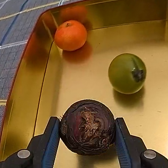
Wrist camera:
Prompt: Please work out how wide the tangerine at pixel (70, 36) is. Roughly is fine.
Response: 4 centimeters

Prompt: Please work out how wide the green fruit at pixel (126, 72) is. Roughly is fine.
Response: 3 centimeters

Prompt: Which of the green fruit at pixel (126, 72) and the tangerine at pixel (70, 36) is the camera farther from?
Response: the tangerine

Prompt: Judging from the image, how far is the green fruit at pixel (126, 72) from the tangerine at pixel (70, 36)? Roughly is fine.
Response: 9 centimeters

